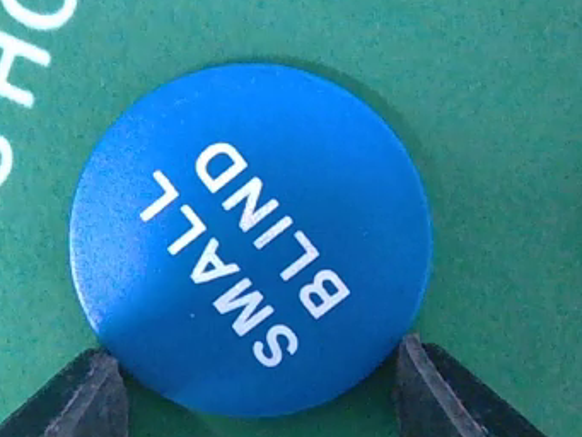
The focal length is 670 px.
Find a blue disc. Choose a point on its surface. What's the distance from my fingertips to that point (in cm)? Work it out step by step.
Where the fingertips would meet: at (262, 384), depth ≈ 9.6 cm
Blue disc: at (250, 219), depth ≈ 8.6 cm
Ahead = object depth − fingertip depth = 8.6 − 9.6 = -1.0 cm
Right of the fingertips ≈ -0.2 cm
Down from the fingertips ≈ -2.5 cm
Distance = √(ahead² + right² + down²) = √((-1.0)² + (-0.2)² + (-2.5)²) = 2.7 cm
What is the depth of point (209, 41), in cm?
8.9
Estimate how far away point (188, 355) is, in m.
0.09
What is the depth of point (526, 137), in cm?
8.9
